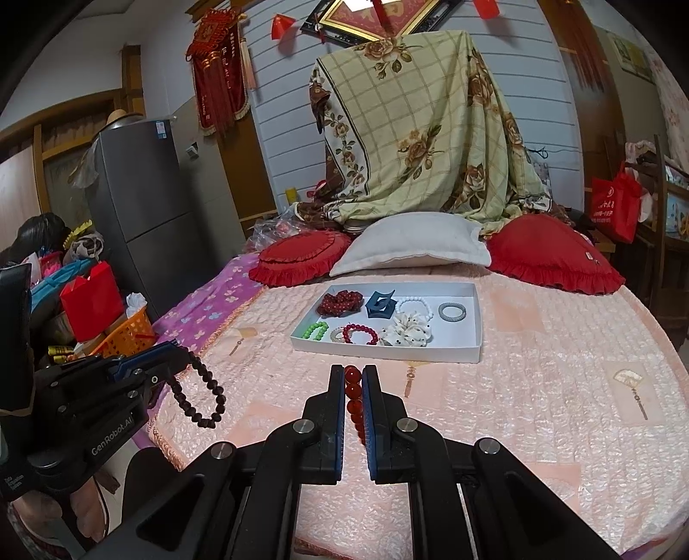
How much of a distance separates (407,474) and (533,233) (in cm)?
72.4

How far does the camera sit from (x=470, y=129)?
0.839 meters

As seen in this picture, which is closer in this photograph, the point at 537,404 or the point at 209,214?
the point at 537,404

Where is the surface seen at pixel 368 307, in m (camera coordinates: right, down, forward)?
(0.043, 0.003, 0.526)

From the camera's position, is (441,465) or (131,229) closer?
(441,465)

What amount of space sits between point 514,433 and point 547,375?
0.118 m

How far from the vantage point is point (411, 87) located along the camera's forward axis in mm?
832

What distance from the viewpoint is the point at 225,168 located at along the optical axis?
4.800 feet

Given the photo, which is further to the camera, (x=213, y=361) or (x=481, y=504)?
(x=213, y=361)

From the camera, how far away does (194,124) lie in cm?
135.6

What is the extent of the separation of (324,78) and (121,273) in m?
1.475

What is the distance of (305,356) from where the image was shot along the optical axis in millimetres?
480

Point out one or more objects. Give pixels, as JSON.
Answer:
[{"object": "red bead bracelet", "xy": [354, 394]}]

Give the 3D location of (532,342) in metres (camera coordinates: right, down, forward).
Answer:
(0.313, 0.061, 0.365)

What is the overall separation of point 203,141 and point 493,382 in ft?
6.843

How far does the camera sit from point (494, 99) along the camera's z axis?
0.717 meters

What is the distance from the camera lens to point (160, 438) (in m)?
0.330

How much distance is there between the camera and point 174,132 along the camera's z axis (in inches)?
47.47
